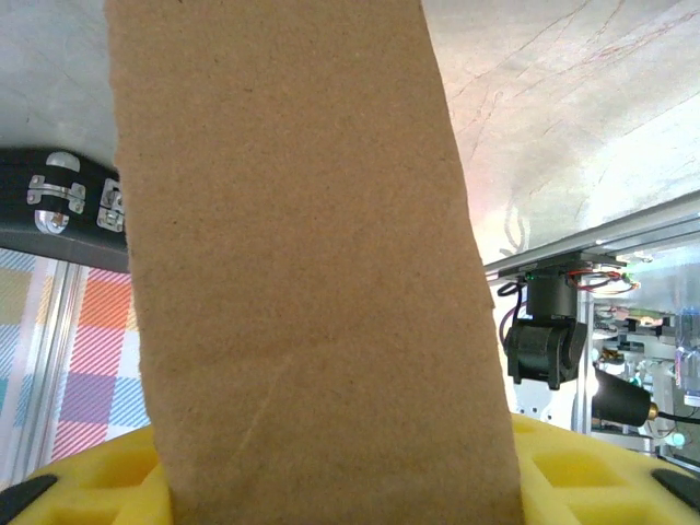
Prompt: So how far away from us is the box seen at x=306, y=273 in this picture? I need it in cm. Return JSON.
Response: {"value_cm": 6.9}

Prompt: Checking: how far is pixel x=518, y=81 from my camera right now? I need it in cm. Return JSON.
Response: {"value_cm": 18.7}

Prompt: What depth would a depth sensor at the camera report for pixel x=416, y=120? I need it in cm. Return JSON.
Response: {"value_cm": 7.3}

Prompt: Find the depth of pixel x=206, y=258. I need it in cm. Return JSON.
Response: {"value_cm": 6.8}

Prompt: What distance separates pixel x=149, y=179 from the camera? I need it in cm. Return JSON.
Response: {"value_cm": 6.9}

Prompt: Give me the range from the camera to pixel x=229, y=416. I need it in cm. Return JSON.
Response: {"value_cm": 6.5}

